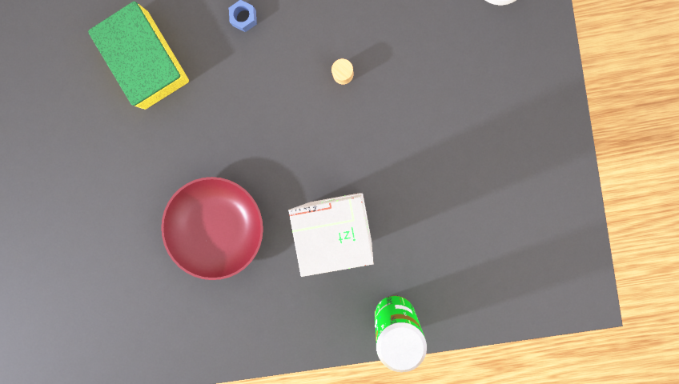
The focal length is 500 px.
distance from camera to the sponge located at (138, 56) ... 63.0 cm
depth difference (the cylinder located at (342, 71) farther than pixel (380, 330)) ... 8.9 cm
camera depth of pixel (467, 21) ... 64.3 cm
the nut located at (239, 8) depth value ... 64.9 cm
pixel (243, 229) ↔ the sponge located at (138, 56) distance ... 25.7 cm
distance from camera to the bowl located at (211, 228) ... 66.3 cm
